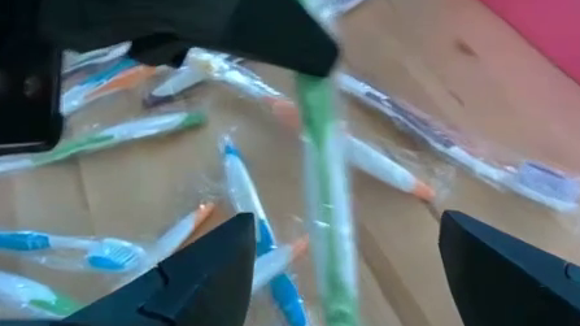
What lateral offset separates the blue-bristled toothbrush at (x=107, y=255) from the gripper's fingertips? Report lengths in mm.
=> 122 mm left
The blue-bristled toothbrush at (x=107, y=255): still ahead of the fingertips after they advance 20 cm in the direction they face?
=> no
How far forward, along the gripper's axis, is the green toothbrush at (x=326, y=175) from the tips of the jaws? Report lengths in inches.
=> 1.2 in
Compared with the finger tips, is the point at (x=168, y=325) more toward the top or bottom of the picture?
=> bottom
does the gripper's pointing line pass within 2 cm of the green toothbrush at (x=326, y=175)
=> yes
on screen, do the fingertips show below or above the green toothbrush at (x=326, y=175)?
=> below
